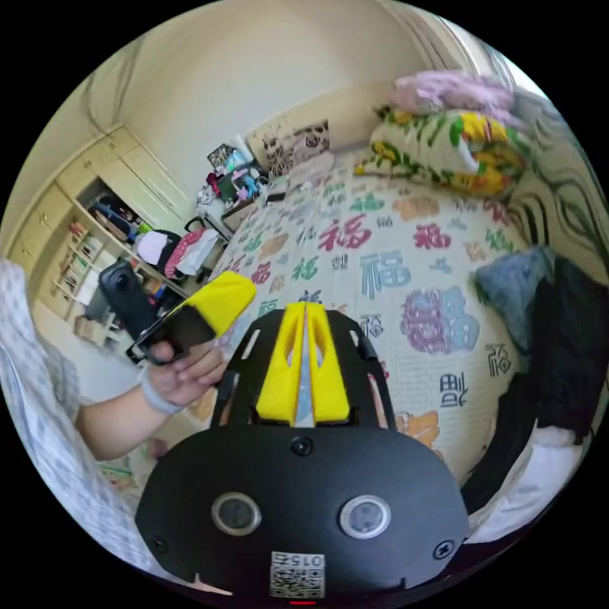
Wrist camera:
Question: Would the bed at (380, 254) be more than 560 mm from the camera in this shot?
Answer: no

Question: How far off is the bed at (380, 254) from the spot at (302, 417) in mm? Number only.
Answer: 431

Question: Check which of the spot at (172, 197) and the spot at (258, 162) is farther from the camera.
Answer: spot at (172, 197)

Question: Okay, the spot at (345, 247) versus the spot at (150, 262): which one's closer to the camera?
Answer: spot at (345, 247)

Question: Is the spot at (344, 339) further back in the scene than the spot at (302, 417)?
Answer: no

